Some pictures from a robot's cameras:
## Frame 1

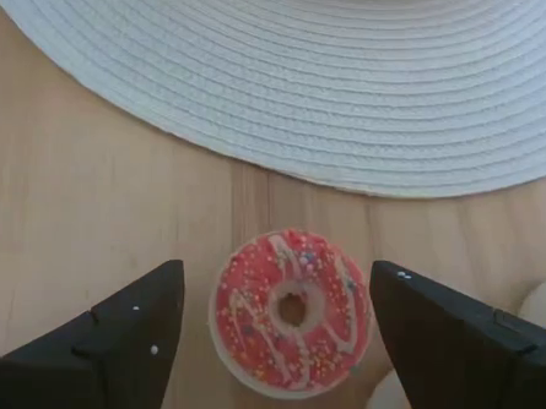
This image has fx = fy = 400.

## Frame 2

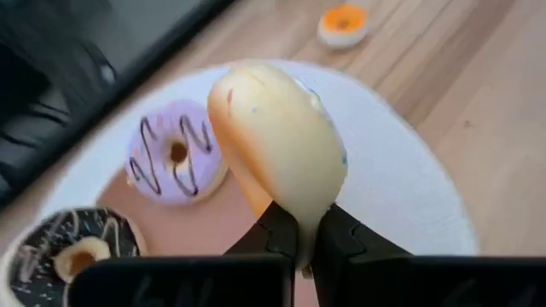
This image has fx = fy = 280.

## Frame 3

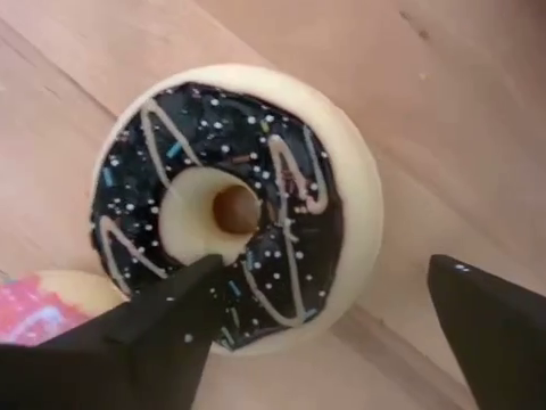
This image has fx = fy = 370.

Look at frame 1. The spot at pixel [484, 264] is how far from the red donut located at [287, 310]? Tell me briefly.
That's roughly 7.5 centimeters.
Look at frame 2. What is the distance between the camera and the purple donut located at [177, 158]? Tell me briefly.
Close to 22.1 centimeters.
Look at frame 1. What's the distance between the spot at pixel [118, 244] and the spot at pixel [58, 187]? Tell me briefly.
approx 2.9 centimeters
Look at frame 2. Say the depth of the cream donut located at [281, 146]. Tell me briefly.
It's about 8.8 centimeters away.
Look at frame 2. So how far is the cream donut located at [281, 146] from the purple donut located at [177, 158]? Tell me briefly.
That's roughly 15.6 centimeters.
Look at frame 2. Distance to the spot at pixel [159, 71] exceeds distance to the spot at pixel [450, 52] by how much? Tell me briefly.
Depth difference is 8.6 centimeters.
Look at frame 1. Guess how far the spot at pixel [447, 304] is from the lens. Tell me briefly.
8.1 centimeters.
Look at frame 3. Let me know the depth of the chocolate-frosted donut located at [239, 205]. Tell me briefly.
Estimated at 11.6 centimeters.
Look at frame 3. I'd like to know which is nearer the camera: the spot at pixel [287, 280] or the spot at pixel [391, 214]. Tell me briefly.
Should be the spot at pixel [287, 280].
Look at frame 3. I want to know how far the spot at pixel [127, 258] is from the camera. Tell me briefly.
10.3 centimeters.
